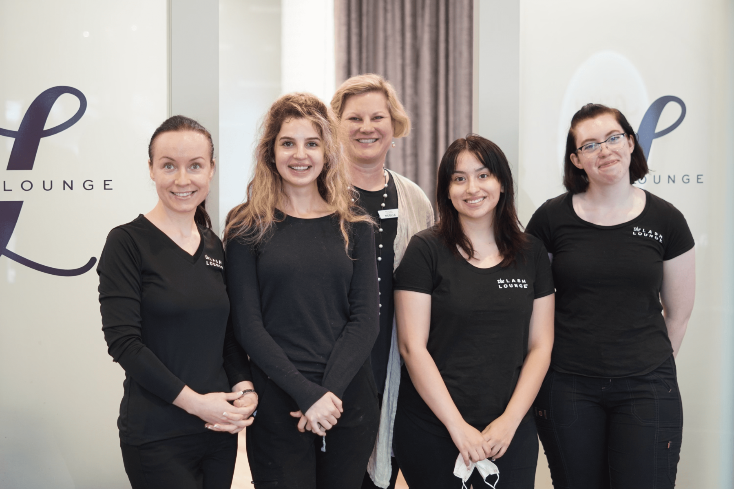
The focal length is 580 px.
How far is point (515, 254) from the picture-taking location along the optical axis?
1.83m

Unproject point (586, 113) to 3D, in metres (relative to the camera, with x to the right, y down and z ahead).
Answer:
(0.75, -0.45, 1.98)

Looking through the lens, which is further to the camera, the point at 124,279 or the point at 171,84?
the point at 171,84

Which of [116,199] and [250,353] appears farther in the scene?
[116,199]

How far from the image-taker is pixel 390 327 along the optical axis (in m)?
2.00

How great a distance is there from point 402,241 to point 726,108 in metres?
1.71

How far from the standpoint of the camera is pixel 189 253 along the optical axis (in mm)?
1603

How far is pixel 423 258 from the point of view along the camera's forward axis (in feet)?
5.88

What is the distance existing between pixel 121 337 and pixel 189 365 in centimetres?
19

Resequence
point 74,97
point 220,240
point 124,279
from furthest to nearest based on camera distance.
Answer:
point 74,97 > point 220,240 > point 124,279

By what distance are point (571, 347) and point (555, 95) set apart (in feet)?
3.84

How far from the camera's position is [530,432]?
177cm

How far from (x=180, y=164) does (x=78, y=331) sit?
3.67 feet

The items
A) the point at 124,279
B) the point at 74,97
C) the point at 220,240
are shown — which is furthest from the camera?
the point at 74,97

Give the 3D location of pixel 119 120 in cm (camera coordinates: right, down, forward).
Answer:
(-98, -49, 229)

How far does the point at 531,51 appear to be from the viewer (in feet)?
8.14

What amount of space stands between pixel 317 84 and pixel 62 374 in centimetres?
269

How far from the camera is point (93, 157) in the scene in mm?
2291

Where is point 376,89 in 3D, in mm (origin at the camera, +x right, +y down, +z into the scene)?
(38, -582, 2174)

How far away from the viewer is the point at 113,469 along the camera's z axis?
2.36m

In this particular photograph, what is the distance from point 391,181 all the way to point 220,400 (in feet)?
3.43

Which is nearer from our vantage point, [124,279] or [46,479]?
[124,279]

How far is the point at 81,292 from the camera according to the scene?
7.59 feet
